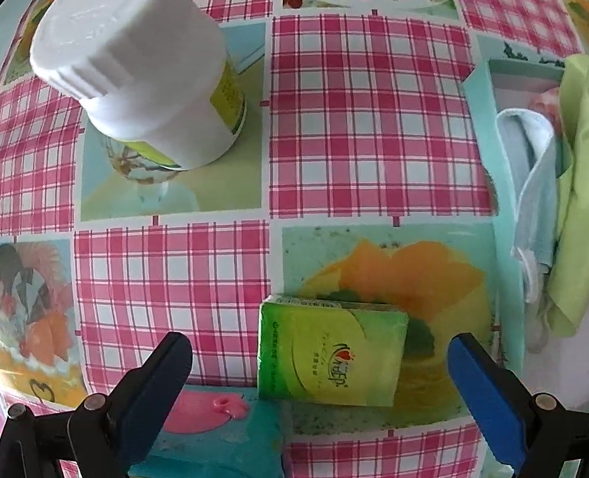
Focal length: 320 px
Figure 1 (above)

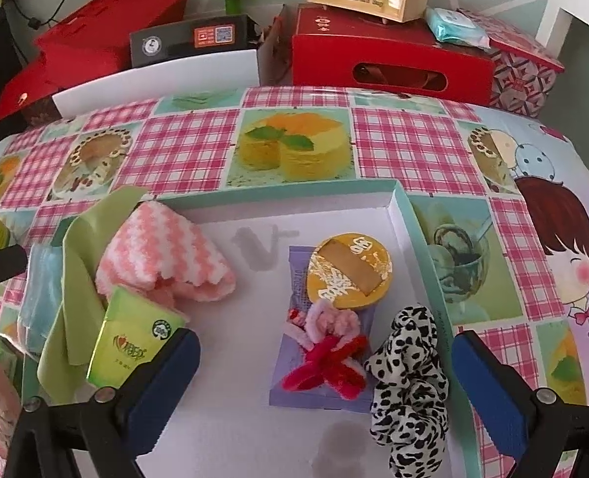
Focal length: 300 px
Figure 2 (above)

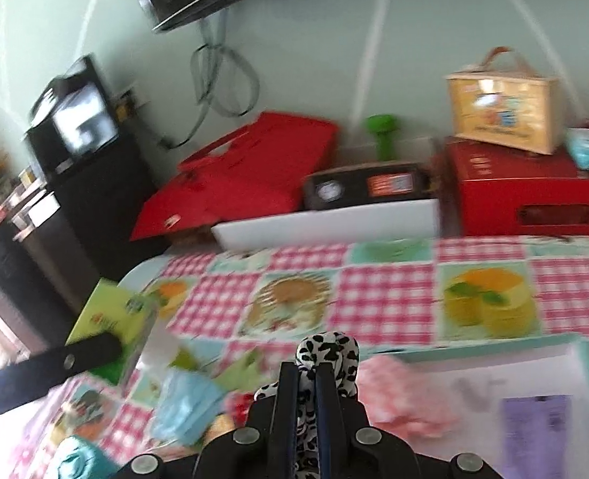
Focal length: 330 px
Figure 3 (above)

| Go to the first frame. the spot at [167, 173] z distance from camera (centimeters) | 15.4 |
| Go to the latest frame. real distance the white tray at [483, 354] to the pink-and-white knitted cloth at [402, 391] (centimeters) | 9.5 |
